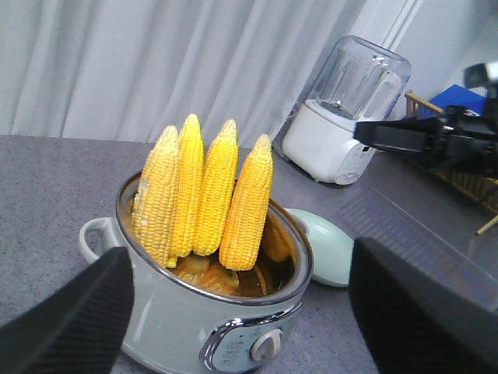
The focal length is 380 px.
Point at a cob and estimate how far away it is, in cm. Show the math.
Location: (241, 241)
Edge pixels: (233, 270), (266, 135)
Size in pixels = √((266 - 233)² + (270 - 135)²) = 139 px
Physical size ≈ 18.1 cm
Distance from the camera = focal length × physical size / size in pixels = 380 × 18.1 / 139 = 49.5 cm
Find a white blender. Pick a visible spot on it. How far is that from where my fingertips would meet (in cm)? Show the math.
Where the fingertips would meet: at (241, 268), depth ≈ 12.0 cm
White blender: at (362, 79), depth ≈ 99.1 cm
Ahead = object depth - fingertip depth = 99.1 - 12.0 = 87.1 cm
Right of the fingertips ≈ 31.2 cm
Down from the fingertips ≈ -26.6 cm
Straight-line distance = √(ahead² + right² + down²) = √(87.1² + 31.2² + (-26.6)²) = 96.3 cm
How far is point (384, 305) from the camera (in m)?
0.097
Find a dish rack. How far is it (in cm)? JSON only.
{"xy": [481, 188], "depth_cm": 129.4}
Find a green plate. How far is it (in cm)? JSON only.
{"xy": [331, 245], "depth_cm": 76.3}
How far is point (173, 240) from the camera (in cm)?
45.5
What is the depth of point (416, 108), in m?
1.312
